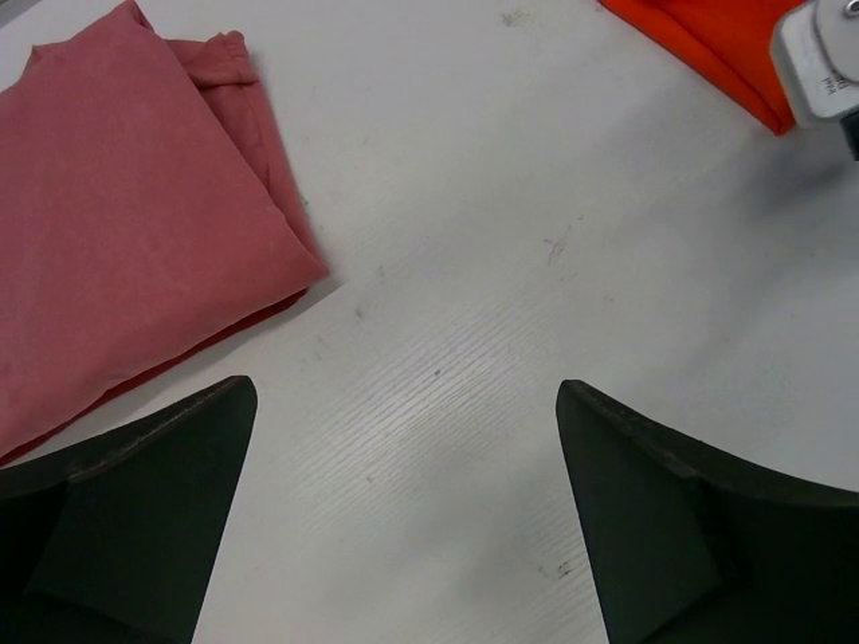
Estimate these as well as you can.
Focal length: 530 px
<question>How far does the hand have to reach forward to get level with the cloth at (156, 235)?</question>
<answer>around 0.145 meters</answer>
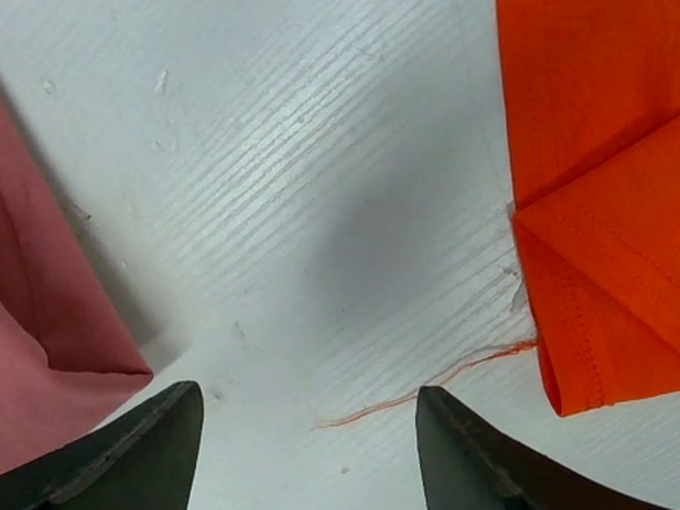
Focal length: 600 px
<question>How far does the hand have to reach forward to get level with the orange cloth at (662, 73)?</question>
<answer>around 0.099 meters</answer>
